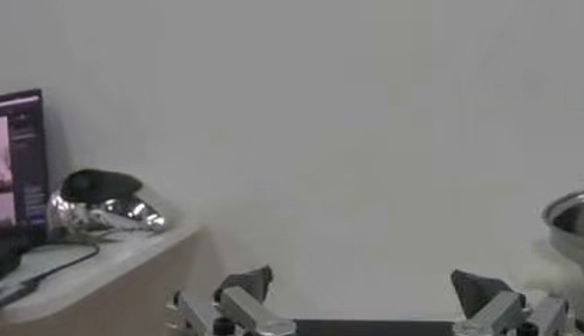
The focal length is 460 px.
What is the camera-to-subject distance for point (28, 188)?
83.7cm

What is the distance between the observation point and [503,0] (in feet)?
2.143

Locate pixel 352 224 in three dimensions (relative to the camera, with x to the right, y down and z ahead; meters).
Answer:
(0.098, 0.091, 0.736)

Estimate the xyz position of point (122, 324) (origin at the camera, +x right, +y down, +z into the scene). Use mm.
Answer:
(-302, 281, 867)

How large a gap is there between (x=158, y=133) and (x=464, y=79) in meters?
0.511

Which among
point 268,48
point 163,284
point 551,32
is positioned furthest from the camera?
point 163,284

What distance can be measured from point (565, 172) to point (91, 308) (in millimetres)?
841

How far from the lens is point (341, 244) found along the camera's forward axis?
0.743 m

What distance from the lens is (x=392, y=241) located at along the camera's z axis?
0.720 meters

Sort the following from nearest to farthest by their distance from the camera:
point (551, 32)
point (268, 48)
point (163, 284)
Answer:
1. point (551, 32)
2. point (268, 48)
3. point (163, 284)

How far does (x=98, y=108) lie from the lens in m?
0.845

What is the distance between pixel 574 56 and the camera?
63.1 centimetres

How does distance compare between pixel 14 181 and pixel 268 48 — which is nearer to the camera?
pixel 268 48

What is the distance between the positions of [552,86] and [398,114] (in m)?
0.230

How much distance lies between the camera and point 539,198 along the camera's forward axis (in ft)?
2.158

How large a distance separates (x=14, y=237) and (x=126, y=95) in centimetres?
30.0

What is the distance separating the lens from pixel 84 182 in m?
0.760

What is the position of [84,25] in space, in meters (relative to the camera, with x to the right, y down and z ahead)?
(-0.355, -0.246, 0.841)

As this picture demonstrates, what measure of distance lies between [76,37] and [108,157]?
0.216m

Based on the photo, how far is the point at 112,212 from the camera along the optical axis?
0.746 meters

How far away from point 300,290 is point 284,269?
4.3cm

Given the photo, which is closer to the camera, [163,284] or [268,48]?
[268,48]
